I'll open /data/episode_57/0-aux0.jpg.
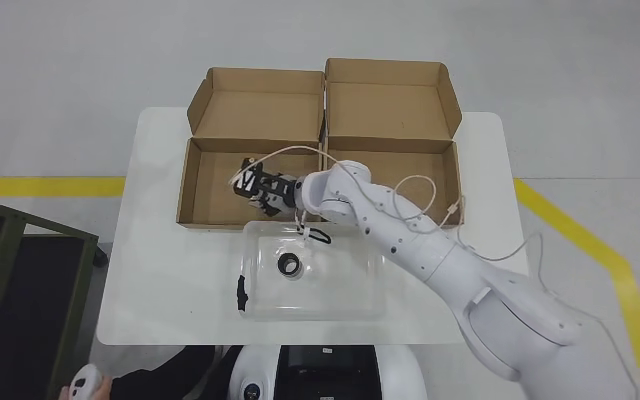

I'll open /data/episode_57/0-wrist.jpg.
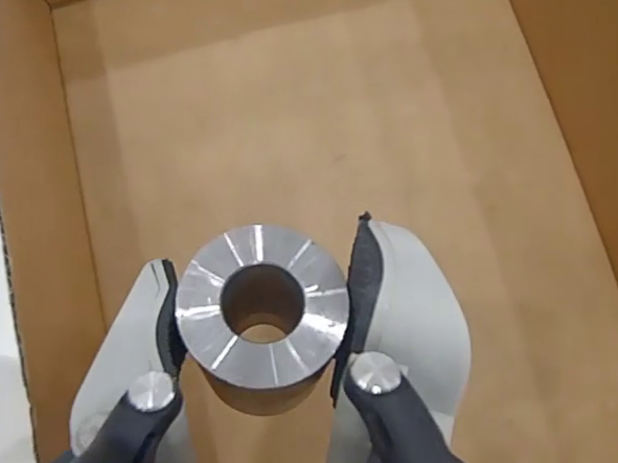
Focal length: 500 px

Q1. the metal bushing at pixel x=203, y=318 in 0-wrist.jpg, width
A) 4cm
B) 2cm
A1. A

